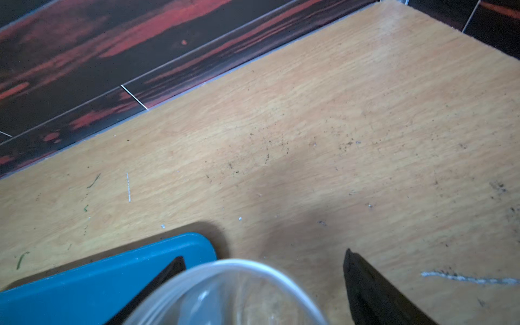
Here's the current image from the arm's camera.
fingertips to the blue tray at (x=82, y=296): 22 cm.
